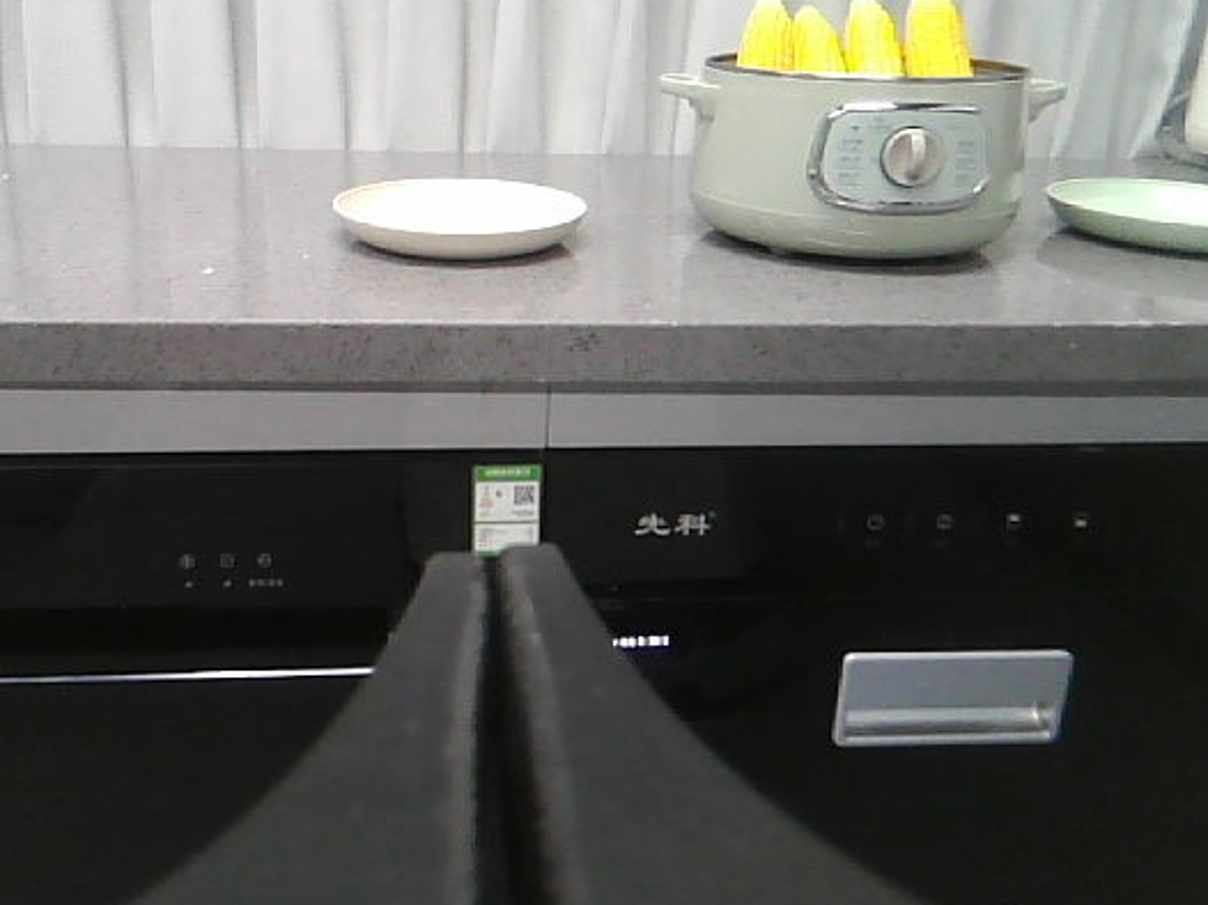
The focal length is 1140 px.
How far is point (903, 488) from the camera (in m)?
0.739
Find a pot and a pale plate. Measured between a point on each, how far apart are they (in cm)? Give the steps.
Pot: pixel (814, 164), depth ≈ 77.8 cm
Pale plate: pixel (414, 205), depth ≈ 97.2 cm
Offset in the image plane ≈ 28.3 cm
Depth offset = 97.2 - 77.8 = 19.4 cm
Total distance = √(offset in the image plane² + depth offset²) = √(28.3² + 19.4²) = 34.3 cm
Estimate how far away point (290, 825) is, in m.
0.071
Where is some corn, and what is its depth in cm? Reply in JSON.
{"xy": [935, 49], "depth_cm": 88.2}
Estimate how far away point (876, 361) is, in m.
0.696
